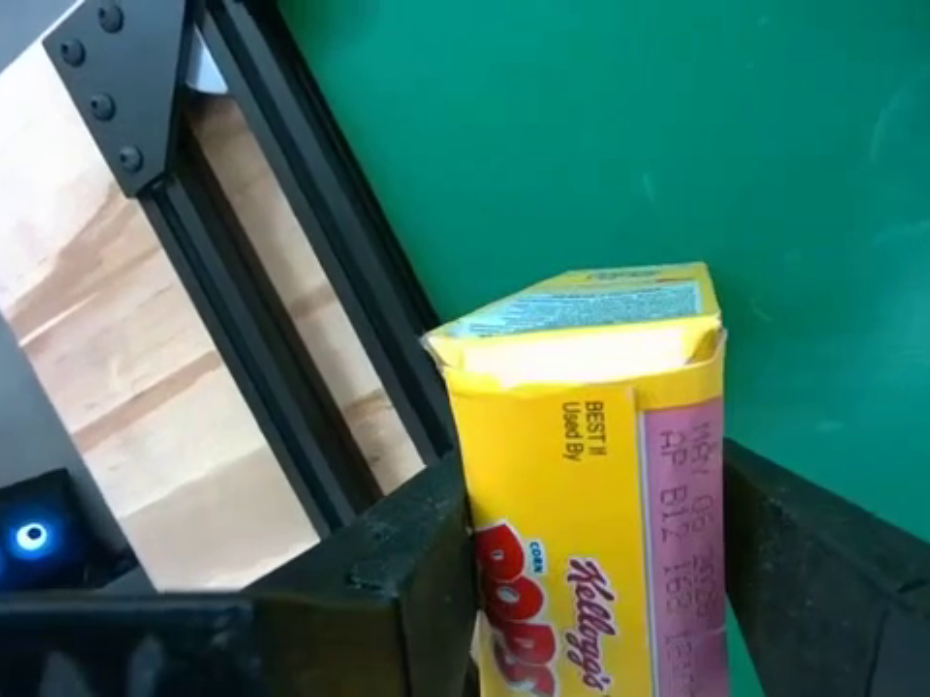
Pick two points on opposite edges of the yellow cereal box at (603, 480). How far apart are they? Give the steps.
Physical size ≈ 3.3 cm
Endpoints: (467, 482), (721, 479)
Size in pixels = √((721 − 467)² + (482 − 479)²) = 254 px
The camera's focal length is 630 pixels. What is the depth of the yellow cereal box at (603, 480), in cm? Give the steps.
Distance = focal length × physical size ÷ size in pixels = 630 × 3.3 ÷ 254 = 8.2 cm
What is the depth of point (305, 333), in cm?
23.6
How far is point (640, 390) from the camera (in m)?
0.07
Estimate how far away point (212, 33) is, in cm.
20.6
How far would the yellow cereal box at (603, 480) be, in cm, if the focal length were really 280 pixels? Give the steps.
Distance = focal length × physical size ÷ size in pixels = 280 × 3.3 ÷ 254 = 3.6 cm
